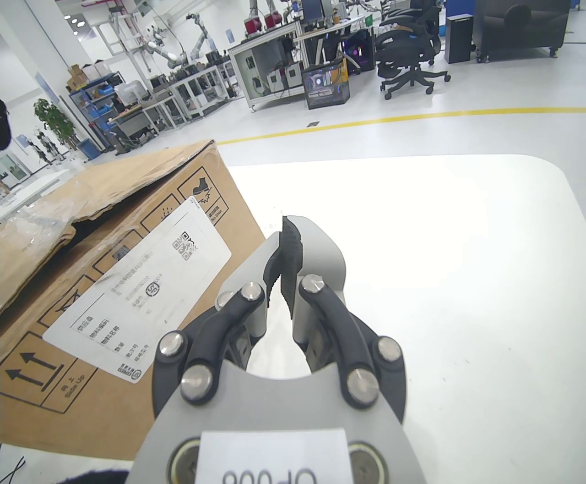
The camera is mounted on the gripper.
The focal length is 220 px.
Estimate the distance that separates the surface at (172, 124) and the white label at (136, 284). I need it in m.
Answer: 5.302 m.
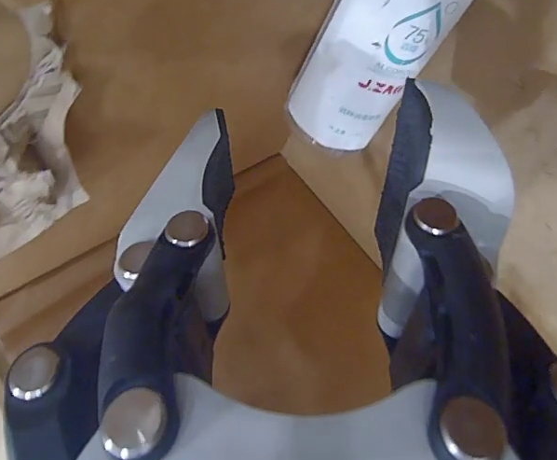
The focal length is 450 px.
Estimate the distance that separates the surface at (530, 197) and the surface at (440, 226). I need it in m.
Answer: 0.099 m.
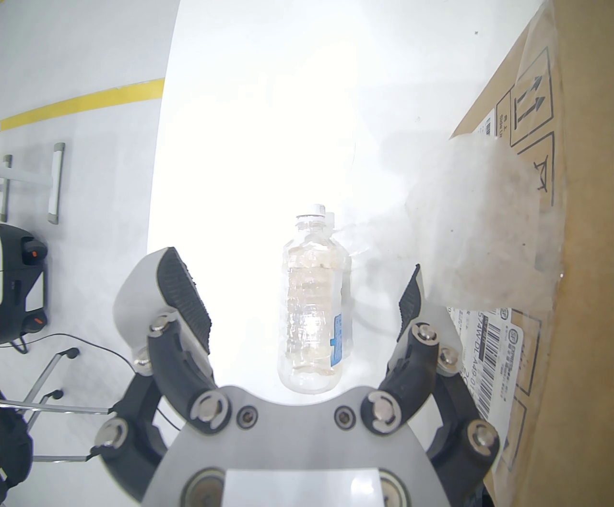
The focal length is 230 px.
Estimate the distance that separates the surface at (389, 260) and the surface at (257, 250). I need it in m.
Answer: 0.152 m.
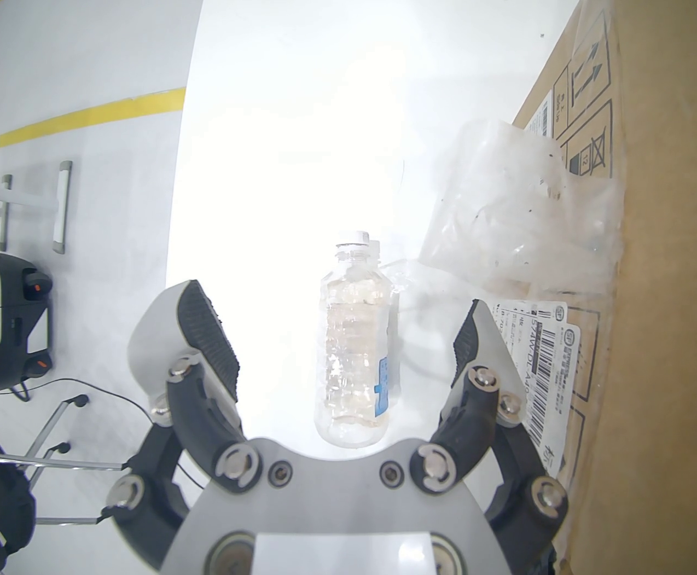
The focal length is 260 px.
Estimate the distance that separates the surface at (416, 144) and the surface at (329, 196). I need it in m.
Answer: 0.096 m.
